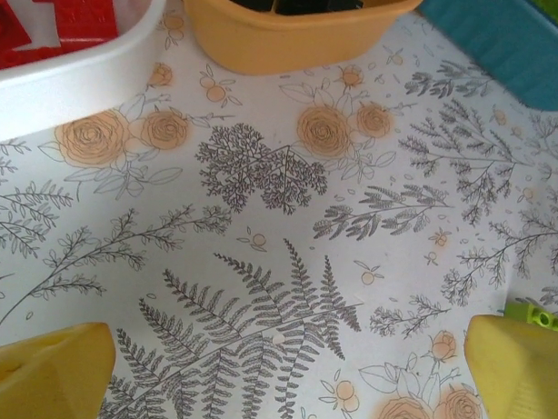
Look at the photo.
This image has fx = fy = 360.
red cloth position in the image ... Not found
teal container visible ... Y
